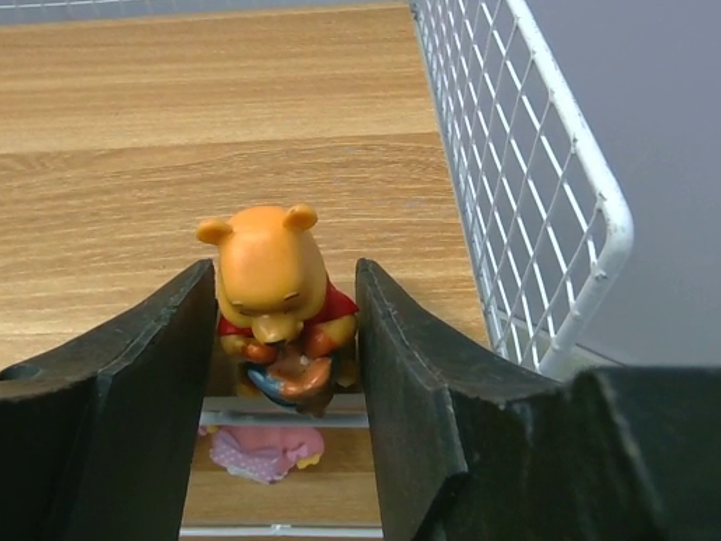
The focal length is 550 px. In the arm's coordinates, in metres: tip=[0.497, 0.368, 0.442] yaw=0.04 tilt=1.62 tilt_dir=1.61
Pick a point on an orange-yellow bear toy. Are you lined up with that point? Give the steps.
Orange-yellow bear toy: at (287, 323)
Spot straight below the gripper: (317, 443)
Gap right in the picture ≈ 0.004 m
Gap up in the picture ≈ -0.030 m (measured parallel to the ground, though from here the point appears above the landing spot)
Picture right, in the arm's axes = (cos(yaw), sin(yaw)) = (cos(0.04), sin(0.04)) = (0.999, 0.040)
Picture up, in the arm's axes = (-sin(yaw), cos(yaw)) = (-0.040, 0.999)
Move = gap right × picture right + gap up × picture up = 0.004 × (0.999, 0.040) + (-0.030) × (-0.040, 0.999) = (0.005, -0.030) m
New position = tip + move = (0.497, 0.368) + (0.005, -0.030) = (0.502, 0.338) m
Distance to move = √(0.005² + (-0.030)²) = 0.030 m
Lined up (within 0.02 m)? 0.030 ≥ 0.02, so no
